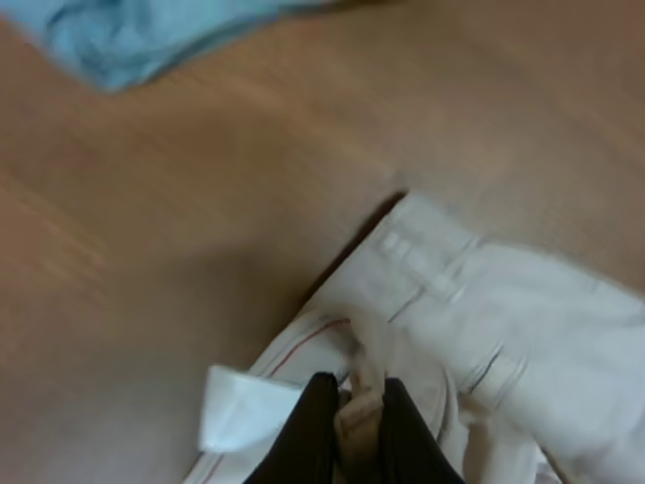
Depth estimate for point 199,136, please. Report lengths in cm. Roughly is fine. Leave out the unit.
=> 24
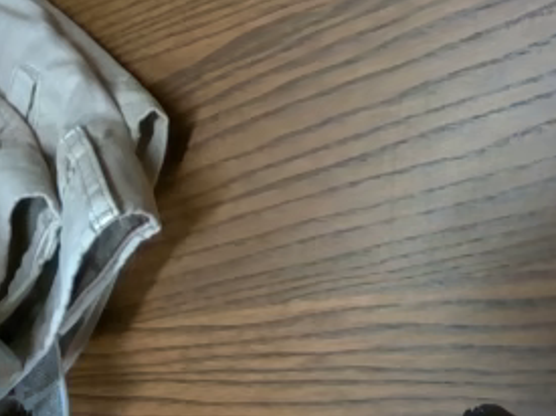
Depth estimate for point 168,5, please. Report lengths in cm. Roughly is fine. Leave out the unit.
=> 30
